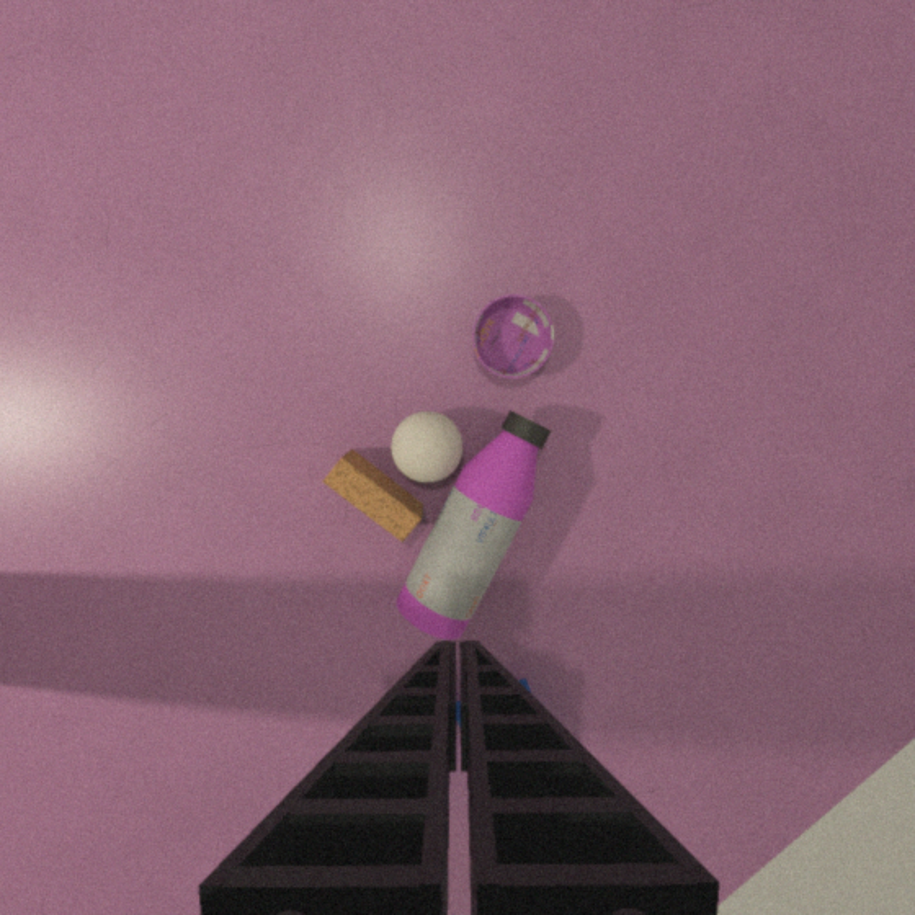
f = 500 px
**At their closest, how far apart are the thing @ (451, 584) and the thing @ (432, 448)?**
about 4 mm

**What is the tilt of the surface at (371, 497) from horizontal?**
about 0 degrees

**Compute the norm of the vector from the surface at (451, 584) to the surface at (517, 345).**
about 161 mm

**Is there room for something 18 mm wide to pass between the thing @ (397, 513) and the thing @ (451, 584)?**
no

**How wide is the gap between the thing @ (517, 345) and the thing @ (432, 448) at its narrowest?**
about 40 mm

